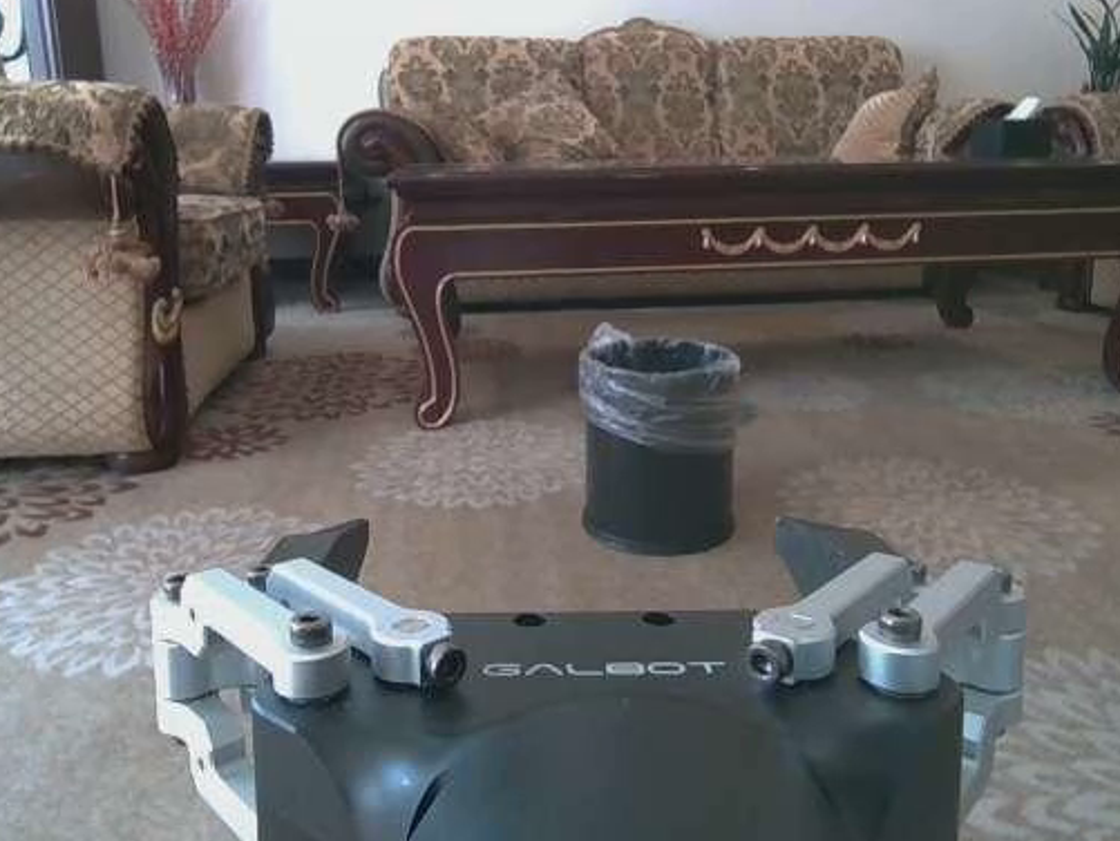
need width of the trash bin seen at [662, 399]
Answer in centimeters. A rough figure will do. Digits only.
20
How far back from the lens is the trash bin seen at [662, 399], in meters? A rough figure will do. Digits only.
1.17
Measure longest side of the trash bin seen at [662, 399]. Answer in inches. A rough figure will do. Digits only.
13
